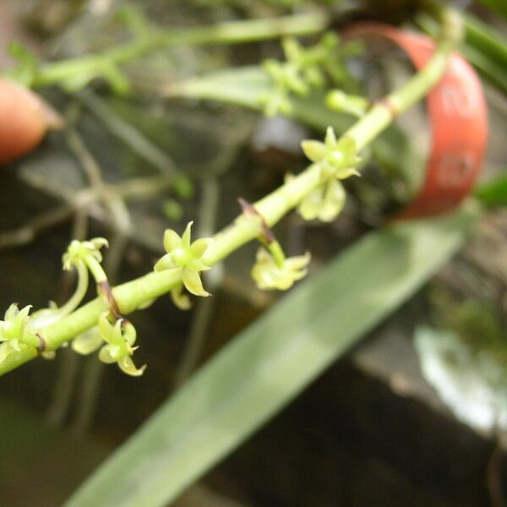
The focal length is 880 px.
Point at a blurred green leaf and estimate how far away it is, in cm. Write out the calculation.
Position in the image: (303, 111)
Edges: (174, 84), (422, 162)
Size in pixels = sqrt((422 - 174)^2 + (162 - 84)^2) = 260 px
Actual size ≈ 5.8 cm
Depth = focal length * actual size / size in pixels = 880 * 5.8 / 260 = 19.6 cm
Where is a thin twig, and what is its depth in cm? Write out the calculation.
Position in the image: (129, 134)
Edges: (79, 93), (177, 175)
Size in pixels = sqrt((177 - 79)^2 + (175 - 93)^2) = 128 px
Actual size ≈ 3.0 cm
Depth = focal length * actual size / size in pixels = 880 * 3.0 / 128 = 20.6 cm
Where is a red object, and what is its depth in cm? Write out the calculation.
Position in the image: (445, 124)
Edges: (422, 35), (459, 202)
Size in pixels = sqrt((459 - 422)^2 + (202 - 35)^2) = 171 px
Actual size ≈ 3.6 cm
Depth = focal length * actual size / size in pixels = 880 * 3.6 / 171 = 18.5 cm
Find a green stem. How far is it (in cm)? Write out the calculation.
Position in the image: (182, 39)
Edges: (38, 72), (327, 13)
Size in pixels = sqrt((327 - 38)^2 + (72 - 13)^2) = 295 px
Actual size ≈ 7.2 cm
Depth = focal length * actual size / size in pixels = 880 * 7.2 / 295 = 21.5 cm
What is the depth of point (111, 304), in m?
0.123
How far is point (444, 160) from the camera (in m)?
0.185
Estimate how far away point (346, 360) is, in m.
0.195
